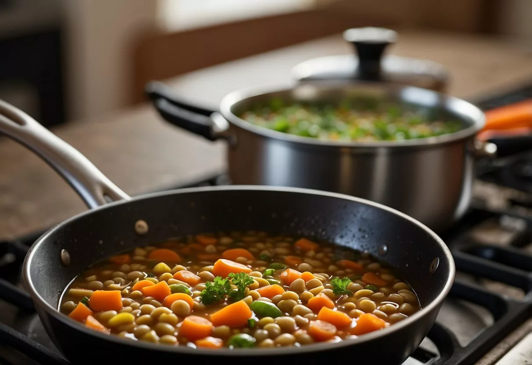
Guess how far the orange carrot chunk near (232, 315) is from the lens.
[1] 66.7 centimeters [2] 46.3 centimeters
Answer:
1
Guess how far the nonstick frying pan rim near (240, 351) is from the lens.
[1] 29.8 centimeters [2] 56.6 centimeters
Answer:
2
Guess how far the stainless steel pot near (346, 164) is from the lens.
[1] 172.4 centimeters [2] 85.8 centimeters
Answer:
2
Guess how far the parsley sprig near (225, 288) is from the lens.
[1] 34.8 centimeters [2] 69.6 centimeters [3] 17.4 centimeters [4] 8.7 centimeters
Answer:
2
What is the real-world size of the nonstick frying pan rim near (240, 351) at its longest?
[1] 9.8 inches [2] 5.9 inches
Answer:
1
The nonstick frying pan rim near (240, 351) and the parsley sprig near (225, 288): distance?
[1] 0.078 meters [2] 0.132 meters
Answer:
2
